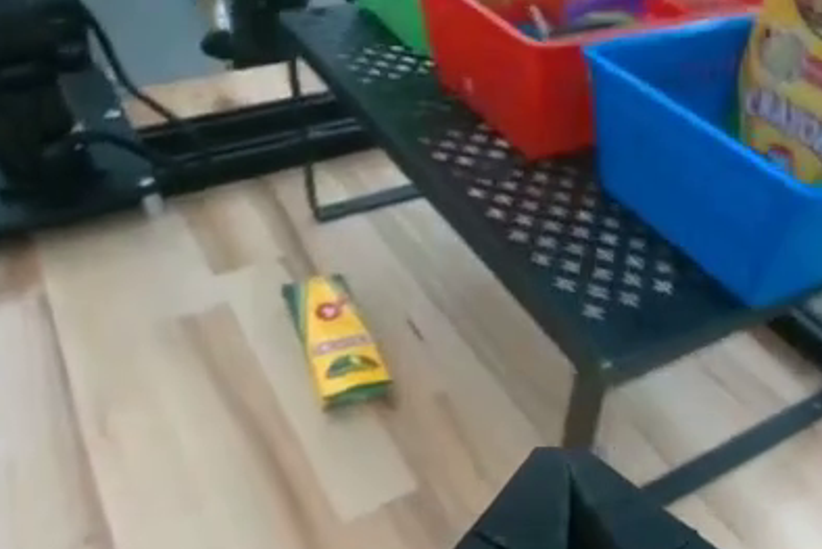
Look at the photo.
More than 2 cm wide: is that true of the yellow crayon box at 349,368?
Yes.
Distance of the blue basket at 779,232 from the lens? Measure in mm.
Looks like 203 mm.
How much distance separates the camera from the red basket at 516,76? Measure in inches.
About 10.5 in from the camera.
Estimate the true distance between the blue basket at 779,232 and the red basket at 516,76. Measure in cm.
It comes to 12.5 cm.
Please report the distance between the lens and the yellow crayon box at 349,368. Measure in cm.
Its depth is about 36.7 cm.
